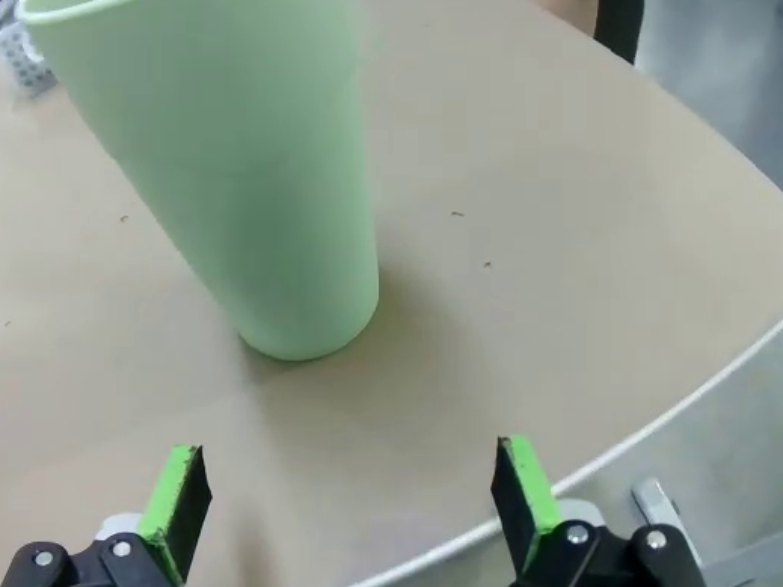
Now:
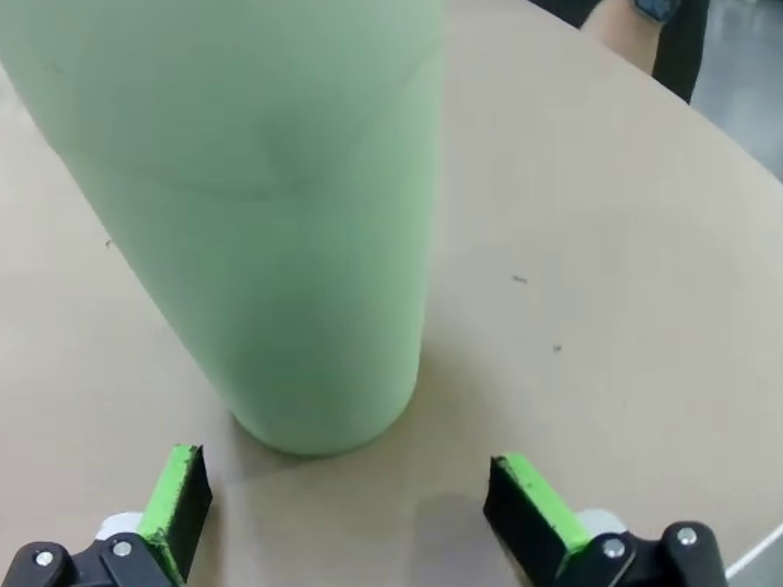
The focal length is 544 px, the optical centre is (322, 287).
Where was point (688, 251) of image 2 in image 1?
[603, 182]
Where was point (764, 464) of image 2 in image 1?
[670, 347]
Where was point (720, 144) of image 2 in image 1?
[640, 87]
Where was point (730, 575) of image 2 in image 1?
[645, 434]
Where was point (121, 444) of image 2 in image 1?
[157, 372]
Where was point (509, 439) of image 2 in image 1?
[454, 336]
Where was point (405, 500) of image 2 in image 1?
[377, 386]
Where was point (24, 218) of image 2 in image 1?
[45, 207]
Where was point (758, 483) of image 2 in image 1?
[665, 362]
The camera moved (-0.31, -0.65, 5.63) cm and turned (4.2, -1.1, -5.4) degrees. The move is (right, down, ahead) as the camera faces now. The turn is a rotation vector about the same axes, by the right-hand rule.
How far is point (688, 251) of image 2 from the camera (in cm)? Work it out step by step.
In image 1: (603, 182)
Lens distortion: too large to triangulate
Depth by eye ≈ 19.8 cm
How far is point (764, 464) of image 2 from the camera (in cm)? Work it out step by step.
In image 1: (670, 347)
Lens distortion: too large to triangulate
Depth by eye ≈ 13.4 cm
